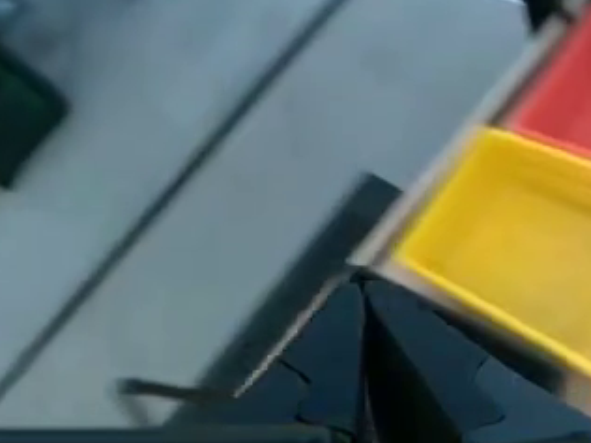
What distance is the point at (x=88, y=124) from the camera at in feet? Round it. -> 9 ft or so.
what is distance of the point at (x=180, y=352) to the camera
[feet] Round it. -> The depth is 6 ft.
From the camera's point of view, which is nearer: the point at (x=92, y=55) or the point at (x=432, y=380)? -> The point at (x=432, y=380) is nearer the lens.
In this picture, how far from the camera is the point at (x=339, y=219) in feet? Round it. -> It's roughly 3 ft from the lens.
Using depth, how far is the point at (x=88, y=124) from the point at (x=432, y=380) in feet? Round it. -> 9 ft or so.
